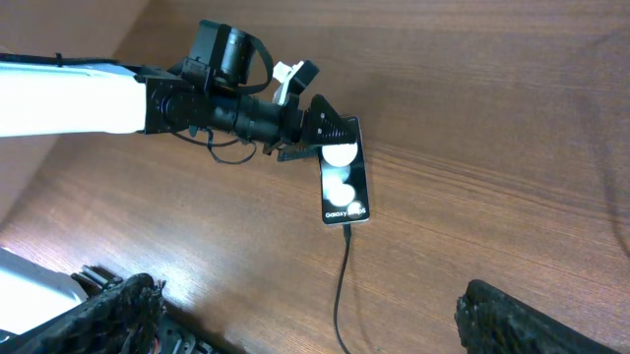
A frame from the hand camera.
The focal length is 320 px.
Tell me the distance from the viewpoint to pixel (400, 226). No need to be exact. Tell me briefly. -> Somewhere near 0.44 m.
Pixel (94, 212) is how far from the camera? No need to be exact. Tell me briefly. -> That's 0.65 m.
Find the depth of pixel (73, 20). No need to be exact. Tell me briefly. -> Depth: 0.80 m.
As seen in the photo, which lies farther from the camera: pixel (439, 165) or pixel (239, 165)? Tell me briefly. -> Pixel (239, 165) is farther.
